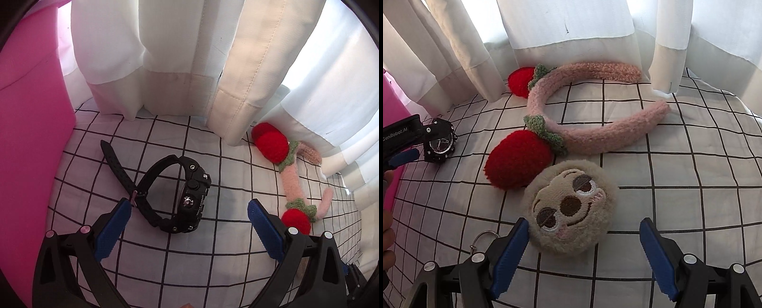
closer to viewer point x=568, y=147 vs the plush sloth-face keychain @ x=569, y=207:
plush sloth-face keychain @ x=569, y=207
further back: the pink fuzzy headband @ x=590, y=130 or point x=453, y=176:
point x=453, y=176
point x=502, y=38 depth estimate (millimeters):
235
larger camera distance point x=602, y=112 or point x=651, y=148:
point x=602, y=112
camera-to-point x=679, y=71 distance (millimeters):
177
